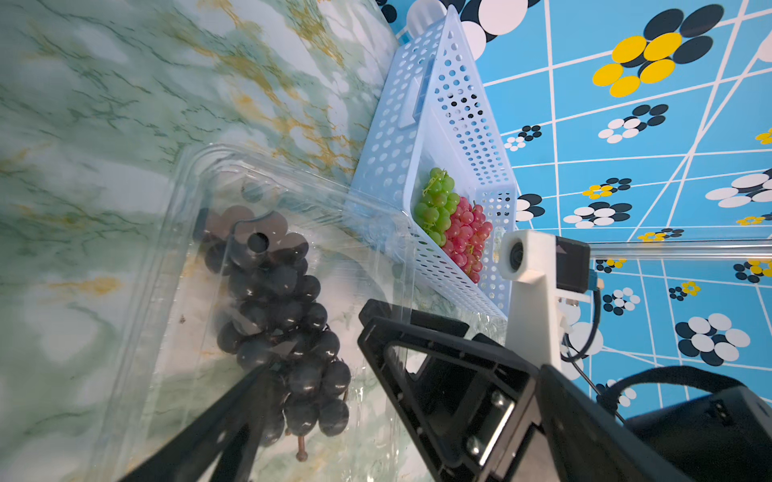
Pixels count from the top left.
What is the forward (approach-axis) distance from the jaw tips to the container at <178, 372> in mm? 38
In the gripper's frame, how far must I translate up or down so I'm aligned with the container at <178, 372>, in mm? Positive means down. 49
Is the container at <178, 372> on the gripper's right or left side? left
